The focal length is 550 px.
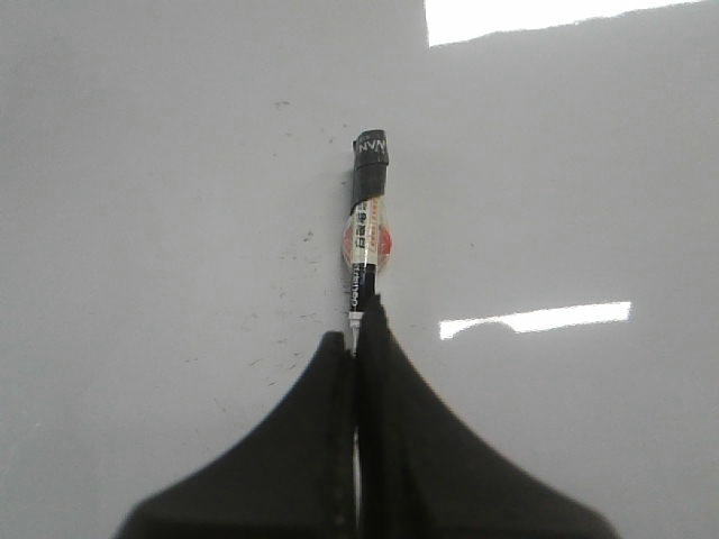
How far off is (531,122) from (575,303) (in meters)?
0.117

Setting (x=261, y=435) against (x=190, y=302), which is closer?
(x=261, y=435)

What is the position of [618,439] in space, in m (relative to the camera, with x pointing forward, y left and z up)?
(0.309, -0.143, -0.108)

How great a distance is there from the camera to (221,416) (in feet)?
1.080

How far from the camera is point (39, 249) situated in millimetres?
359

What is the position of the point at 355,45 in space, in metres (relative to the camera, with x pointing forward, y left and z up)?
(0.372, 0.003, 0.134)

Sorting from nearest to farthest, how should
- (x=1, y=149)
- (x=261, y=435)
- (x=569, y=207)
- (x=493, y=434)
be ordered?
(x=261, y=435) → (x=493, y=434) → (x=569, y=207) → (x=1, y=149)

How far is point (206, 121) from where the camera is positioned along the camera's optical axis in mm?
369

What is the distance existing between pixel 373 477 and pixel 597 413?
26.5 cm

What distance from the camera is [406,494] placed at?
0.068 m

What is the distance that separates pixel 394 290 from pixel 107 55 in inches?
10.11

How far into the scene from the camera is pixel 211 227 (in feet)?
1.161

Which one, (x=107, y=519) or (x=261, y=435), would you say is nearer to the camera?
(x=261, y=435)

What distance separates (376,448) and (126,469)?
0.292 m

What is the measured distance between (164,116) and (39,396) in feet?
0.635

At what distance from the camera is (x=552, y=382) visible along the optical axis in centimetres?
31.9

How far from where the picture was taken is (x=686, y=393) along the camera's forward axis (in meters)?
0.311

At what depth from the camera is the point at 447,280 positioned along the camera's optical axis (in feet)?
1.102

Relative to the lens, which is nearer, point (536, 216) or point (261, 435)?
point (261, 435)

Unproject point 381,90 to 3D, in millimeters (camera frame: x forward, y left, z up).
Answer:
(364, -14, 102)

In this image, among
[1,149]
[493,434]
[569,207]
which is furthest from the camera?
[1,149]

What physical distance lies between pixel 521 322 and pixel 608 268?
61mm

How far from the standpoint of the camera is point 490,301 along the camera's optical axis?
1.087ft
